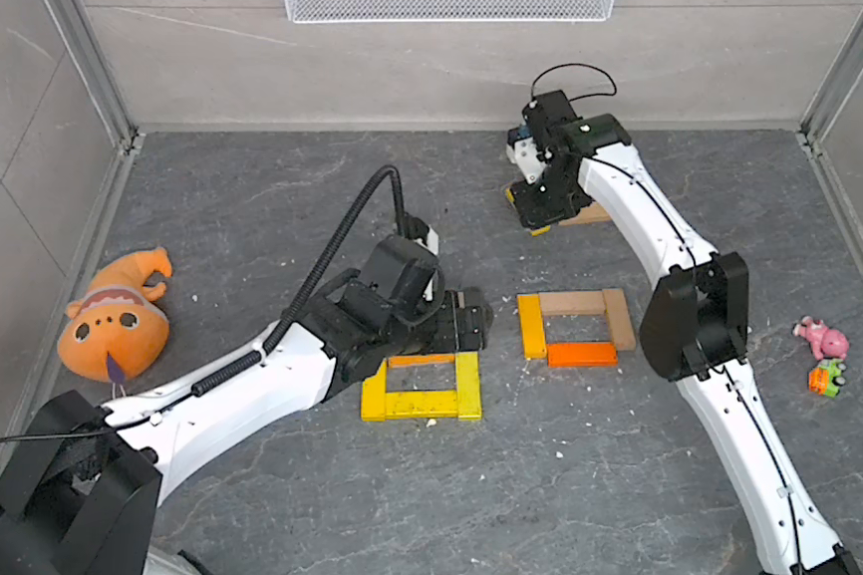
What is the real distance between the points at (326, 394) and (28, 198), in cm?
61.1
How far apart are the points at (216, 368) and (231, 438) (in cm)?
5.2
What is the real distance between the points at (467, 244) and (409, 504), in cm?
38.3
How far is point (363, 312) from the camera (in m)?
0.671
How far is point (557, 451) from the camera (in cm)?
88.6
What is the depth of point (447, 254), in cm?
107.2
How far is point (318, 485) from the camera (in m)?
0.858
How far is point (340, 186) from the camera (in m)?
1.158
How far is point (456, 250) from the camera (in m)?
1.081
